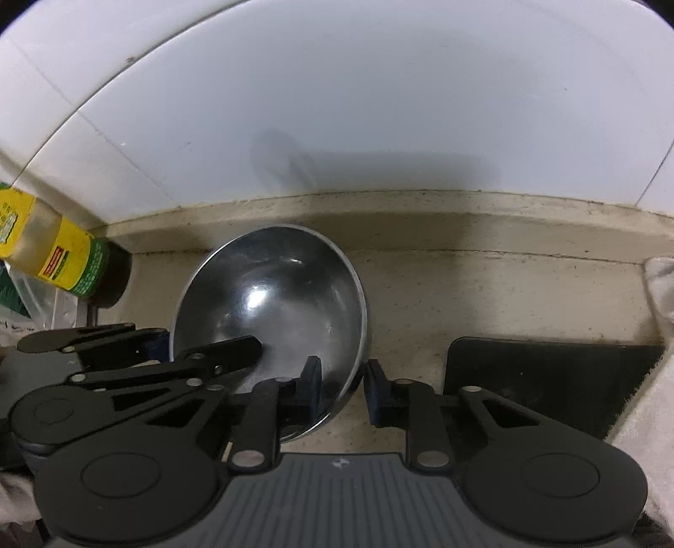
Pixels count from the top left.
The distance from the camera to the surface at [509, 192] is 6.0 in.
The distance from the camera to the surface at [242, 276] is 6.6 in.
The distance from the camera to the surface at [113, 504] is 1.3 in.
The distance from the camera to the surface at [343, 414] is 7.1 in.
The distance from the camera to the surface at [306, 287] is 6.3 in.
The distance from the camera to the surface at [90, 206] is 9.3 in.
